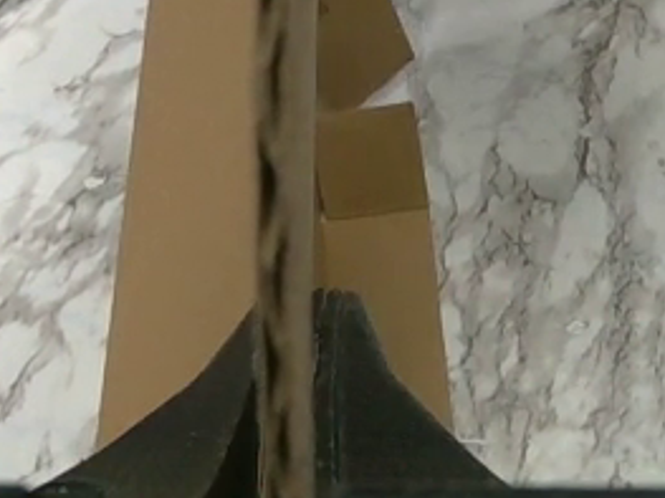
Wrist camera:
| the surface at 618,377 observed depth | 47.0 cm |
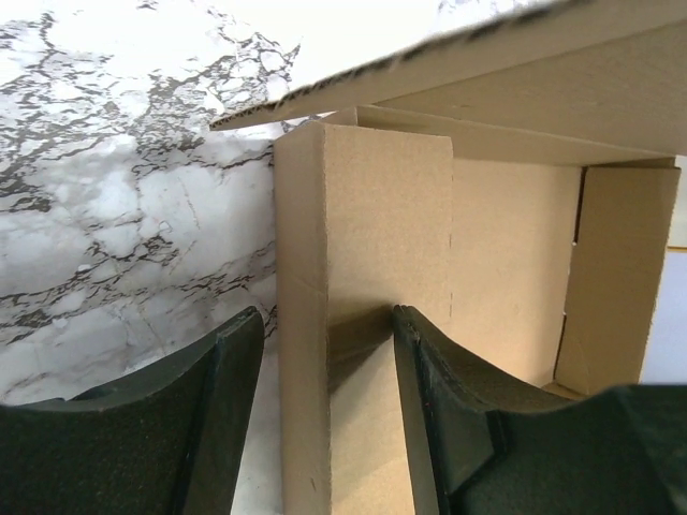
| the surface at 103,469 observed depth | 5.5 cm |
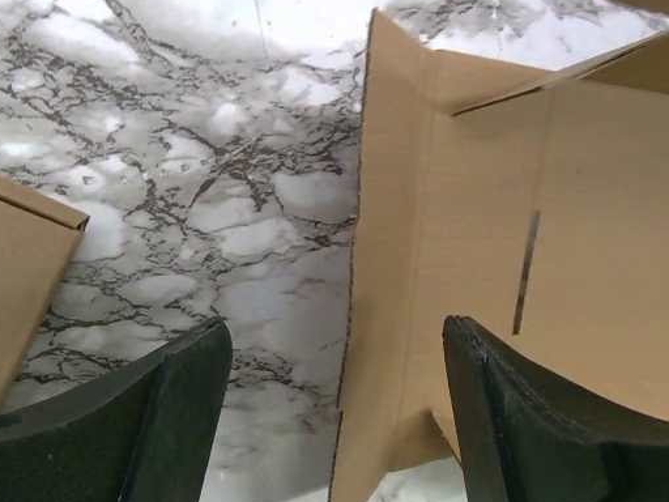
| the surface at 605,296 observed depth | 25.4 cm |
